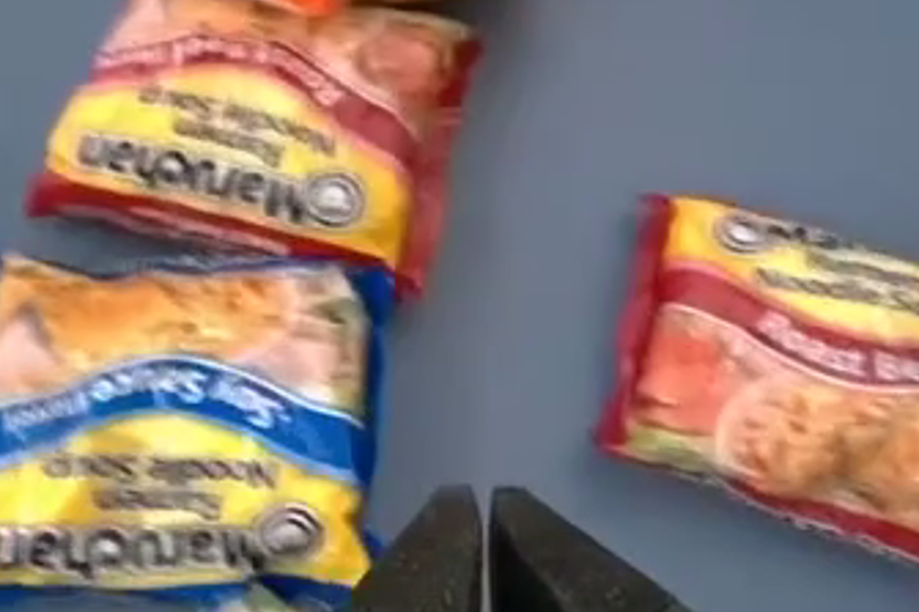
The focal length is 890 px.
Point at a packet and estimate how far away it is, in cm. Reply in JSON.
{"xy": [824, 358], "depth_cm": 27.4}
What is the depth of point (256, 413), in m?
0.263
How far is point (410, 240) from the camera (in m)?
0.302
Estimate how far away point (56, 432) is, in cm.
25.6
